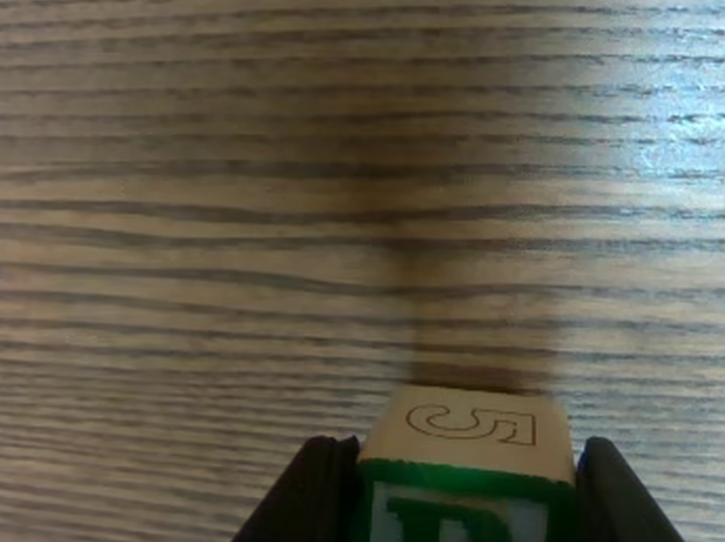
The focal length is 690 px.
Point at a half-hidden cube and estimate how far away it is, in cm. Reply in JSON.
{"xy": [465, 519], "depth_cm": 8.6}
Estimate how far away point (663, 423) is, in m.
0.132
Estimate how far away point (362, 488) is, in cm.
8.8
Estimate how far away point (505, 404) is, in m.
0.107
